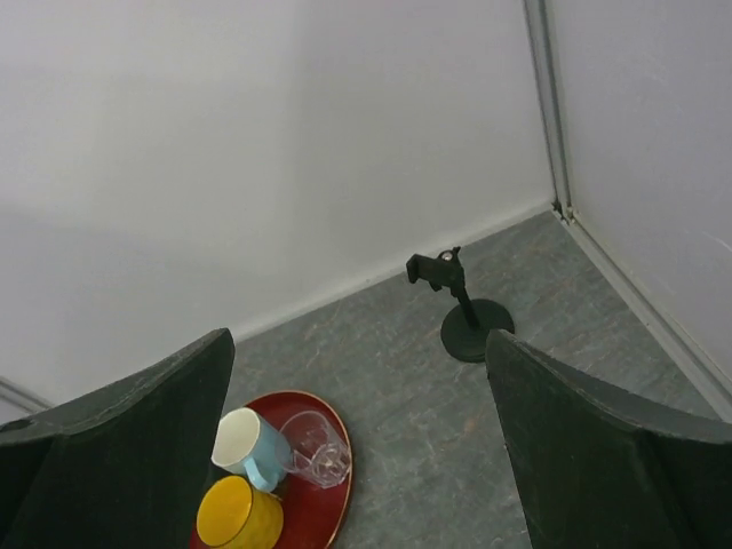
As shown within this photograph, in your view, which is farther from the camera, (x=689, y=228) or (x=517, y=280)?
(x=517, y=280)

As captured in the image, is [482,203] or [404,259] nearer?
[482,203]

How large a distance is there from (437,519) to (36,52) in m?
0.778

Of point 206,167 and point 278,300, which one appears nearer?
point 206,167

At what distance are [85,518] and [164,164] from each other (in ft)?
2.314

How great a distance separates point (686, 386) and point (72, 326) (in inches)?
40.17

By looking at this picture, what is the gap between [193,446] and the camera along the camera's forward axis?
115mm

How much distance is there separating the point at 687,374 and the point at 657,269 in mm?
139

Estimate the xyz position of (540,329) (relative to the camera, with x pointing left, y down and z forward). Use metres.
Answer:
(-0.260, 0.080, 0.657)

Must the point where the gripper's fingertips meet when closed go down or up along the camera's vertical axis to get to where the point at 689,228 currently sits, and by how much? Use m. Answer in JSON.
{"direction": "up", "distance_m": 0.073}

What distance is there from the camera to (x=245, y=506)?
564 millimetres

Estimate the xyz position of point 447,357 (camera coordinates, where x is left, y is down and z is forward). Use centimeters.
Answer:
(-13.0, 12.7, 69.2)

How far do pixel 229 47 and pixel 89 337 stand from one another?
25.49 inches

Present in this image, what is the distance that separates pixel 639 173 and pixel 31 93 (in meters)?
0.799

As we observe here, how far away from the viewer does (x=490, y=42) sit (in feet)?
2.100

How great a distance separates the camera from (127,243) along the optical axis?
30.34 inches

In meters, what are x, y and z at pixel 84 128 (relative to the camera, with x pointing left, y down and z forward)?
(0.404, -0.212, 0.638)

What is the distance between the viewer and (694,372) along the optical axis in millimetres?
535

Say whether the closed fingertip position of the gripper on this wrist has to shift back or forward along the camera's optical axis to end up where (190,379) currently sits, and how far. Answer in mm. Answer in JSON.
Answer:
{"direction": "back", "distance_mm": 36}

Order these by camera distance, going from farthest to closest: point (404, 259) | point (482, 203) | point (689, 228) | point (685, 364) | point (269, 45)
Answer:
point (404, 259)
point (482, 203)
point (269, 45)
point (685, 364)
point (689, 228)

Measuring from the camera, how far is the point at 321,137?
69.9 centimetres

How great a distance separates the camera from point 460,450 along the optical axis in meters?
0.590

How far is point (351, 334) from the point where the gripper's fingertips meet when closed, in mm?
662

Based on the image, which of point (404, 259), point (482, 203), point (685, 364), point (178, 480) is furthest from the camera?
point (404, 259)

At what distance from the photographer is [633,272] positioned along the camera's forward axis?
2.131 feet

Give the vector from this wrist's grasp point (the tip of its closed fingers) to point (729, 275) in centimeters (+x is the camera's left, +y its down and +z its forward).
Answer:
(-37.4, -2.1, 30.2)

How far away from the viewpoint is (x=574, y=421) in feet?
0.285
